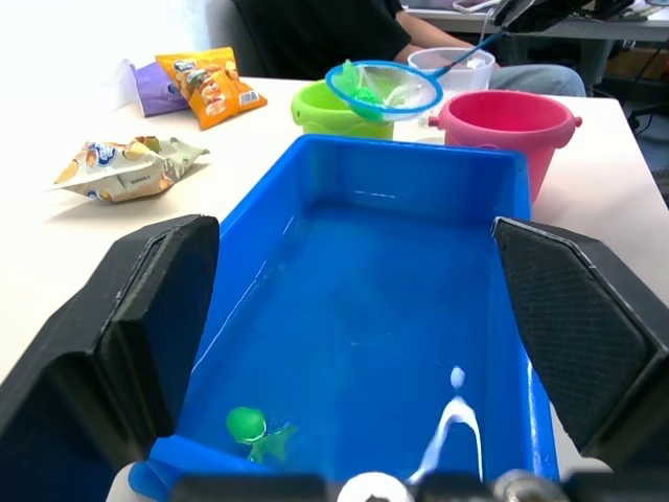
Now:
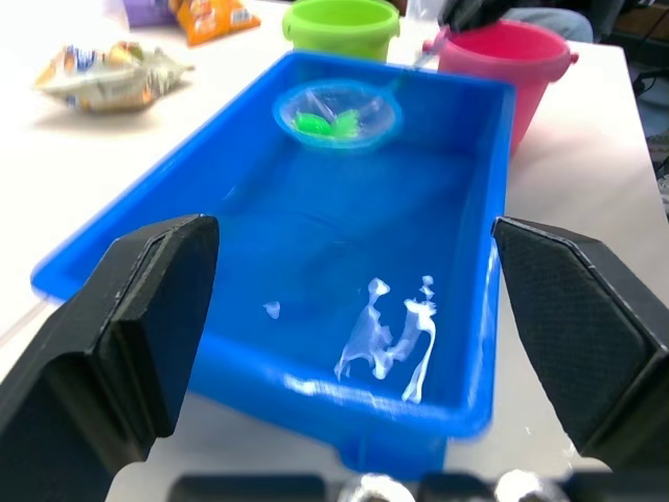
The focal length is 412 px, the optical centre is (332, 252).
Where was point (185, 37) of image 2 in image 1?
[197, 121]
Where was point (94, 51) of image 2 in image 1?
[115, 148]
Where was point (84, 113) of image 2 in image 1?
[104, 203]
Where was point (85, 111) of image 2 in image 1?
[105, 202]
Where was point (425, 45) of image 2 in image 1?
[430, 121]
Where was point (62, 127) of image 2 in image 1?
[82, 219]
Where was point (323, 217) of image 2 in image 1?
[344, 300]
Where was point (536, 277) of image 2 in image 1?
on the gripper
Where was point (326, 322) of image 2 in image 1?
[358, 420]
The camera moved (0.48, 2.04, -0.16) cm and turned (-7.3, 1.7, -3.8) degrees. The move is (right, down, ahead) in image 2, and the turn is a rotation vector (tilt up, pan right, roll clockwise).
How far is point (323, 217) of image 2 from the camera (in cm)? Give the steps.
Match in image 1: (344, 300)
Lens distortion: small
With the camera's turn undone = (344, 300) rotated by (7.3, -1.7, 3.8) degrees = (330, 248)
Parallax in y = 248 - 217 = 31 px
Pixels from centre = 248 - 252 = -4 px
Depth = (focal length × move down - pixels from centre × move ahead) / parallax = (412 × 2.04 - (-4) × (-0.16)) / 31 = (840.48 - 0.64) / 31 = 839.84 / 31 = 27.1 cm
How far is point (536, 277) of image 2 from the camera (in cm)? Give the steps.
Match in image 1: it moves with the camera, so can't triangulate
Depth by eye ≈ 8.0 cm
